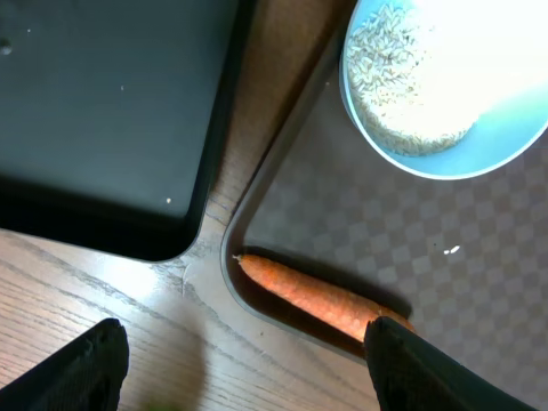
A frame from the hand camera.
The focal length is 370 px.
In the tool frame, what's the up-or-down component of the offset to the pale blue bowl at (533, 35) from the tool axis, in cm? Format: JSON Use signs: + is up.
=> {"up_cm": 6.8}
State whether the pale blue bowl appears left or right of the gripper. Format: JSON
=> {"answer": "right"}
Vertical misalignment, gripper frame, to the black tray at (54, 102): how much and which way, in cm? Format: JSON Positive means up.
=> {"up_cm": 3.1}
Along the approach axis only, how far from the fingertips to the carrot, in cm? Format: JSON
=> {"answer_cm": 11.1}
